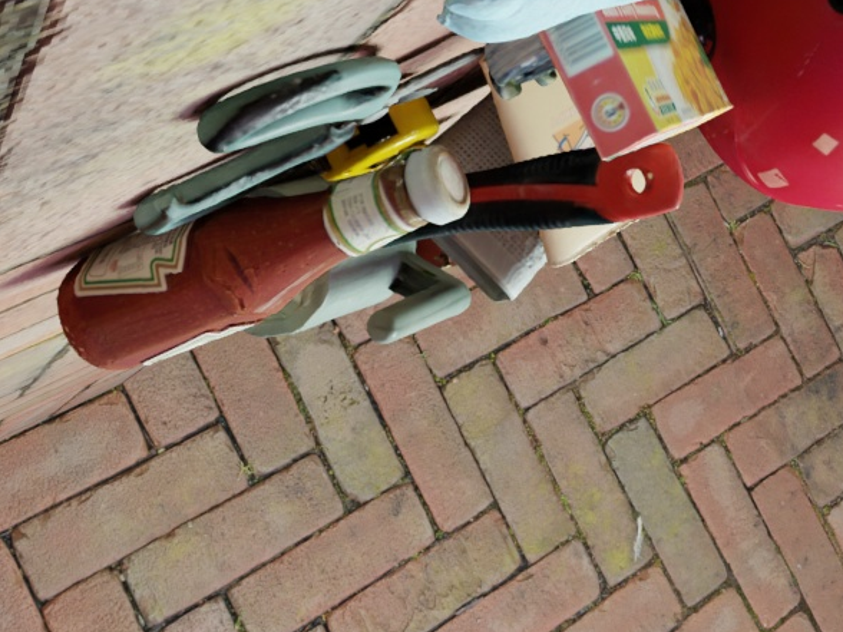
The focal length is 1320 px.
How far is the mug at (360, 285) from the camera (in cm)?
71.9
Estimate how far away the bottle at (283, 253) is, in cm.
60.9
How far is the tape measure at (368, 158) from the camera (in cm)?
65.0
